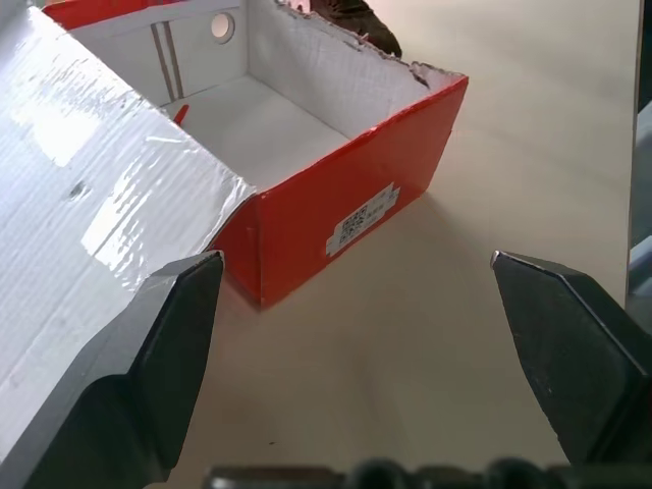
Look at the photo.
[request] Determine the distance from the spot at pixel (153, 476) to the spot at pixel (23, 254). I need it in centimeters. A rough figure will do.
[reply] 9
[request] closest to cam between the spot at pixel (443, 195) and the spot at pixel (184, 156)?
[reply] spot at pixel (184, 156)
[request] I'd like the distance from the camera to the spot at pixel (49, 183). I need it in centimeters. A rough figure will do.
[reply] 13
